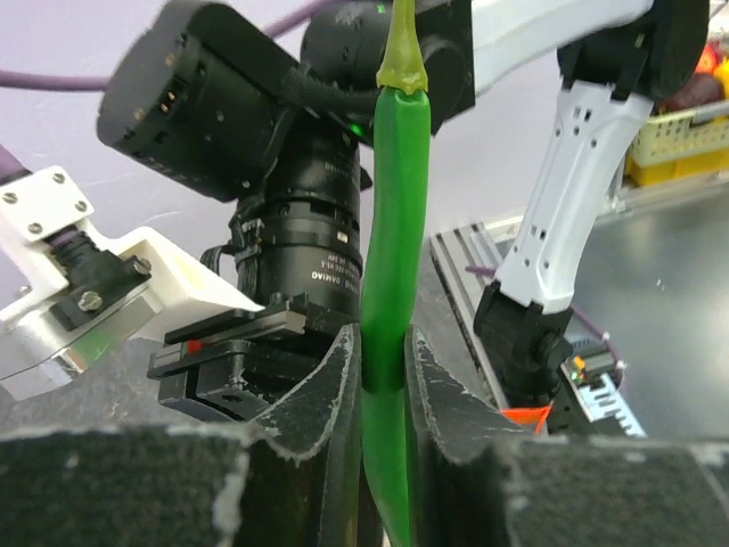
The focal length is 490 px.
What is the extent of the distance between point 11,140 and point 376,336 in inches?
26.16

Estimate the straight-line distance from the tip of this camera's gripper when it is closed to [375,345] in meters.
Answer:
0.02

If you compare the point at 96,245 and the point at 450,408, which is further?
the point at 96,245

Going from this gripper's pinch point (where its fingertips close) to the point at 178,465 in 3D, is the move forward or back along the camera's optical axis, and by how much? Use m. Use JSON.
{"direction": "back", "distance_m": 0.116}

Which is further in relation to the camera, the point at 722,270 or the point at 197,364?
the point at 722,270

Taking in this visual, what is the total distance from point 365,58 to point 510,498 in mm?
220

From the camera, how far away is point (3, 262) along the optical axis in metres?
0.71

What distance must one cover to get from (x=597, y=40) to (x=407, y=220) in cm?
33.3

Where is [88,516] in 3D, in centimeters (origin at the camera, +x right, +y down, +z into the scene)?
(-1.7, 1.5, 3.1)

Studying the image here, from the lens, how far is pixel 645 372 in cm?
53.1

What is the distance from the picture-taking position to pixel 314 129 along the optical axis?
233mm

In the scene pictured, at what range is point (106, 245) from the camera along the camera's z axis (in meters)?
0.15

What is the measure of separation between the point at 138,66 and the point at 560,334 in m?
0.41

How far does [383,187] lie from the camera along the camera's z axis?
0.12 metres

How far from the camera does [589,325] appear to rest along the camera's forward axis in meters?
0.59

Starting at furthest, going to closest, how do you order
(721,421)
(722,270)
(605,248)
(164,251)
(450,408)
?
(605,248), (722,270), (721,421), (164,251), (450,408)

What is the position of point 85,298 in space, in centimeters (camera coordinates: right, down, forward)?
(-7.7, 0.7, 13.9)

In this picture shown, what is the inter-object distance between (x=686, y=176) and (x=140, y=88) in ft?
2.64

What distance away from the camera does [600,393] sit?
1.728 ft

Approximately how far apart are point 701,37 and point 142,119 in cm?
38.9

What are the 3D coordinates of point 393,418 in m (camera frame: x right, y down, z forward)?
(0.008, 0.041, 0.137)

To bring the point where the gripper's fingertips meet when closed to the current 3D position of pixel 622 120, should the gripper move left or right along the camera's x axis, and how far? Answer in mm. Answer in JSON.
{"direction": "right", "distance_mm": 194}

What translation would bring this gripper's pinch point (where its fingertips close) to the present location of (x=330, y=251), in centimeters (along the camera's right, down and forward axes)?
(-2.1, -2.9, 6.8)

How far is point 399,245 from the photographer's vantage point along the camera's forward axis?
0.12 m

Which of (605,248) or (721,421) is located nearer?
(721,421)

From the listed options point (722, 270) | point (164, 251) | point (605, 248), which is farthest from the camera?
point (605, 248)

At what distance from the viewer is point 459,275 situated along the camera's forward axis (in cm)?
71.4
